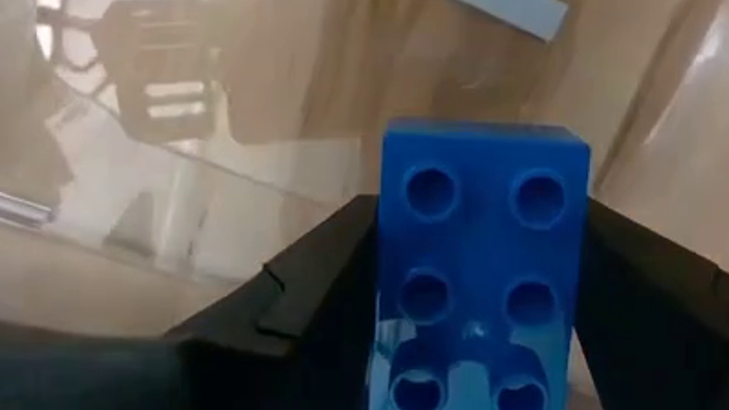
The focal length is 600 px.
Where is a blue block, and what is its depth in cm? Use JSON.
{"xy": [482, 198], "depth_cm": 9.1}
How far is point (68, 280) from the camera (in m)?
0.142
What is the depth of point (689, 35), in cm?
14.3
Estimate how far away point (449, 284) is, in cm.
9.0
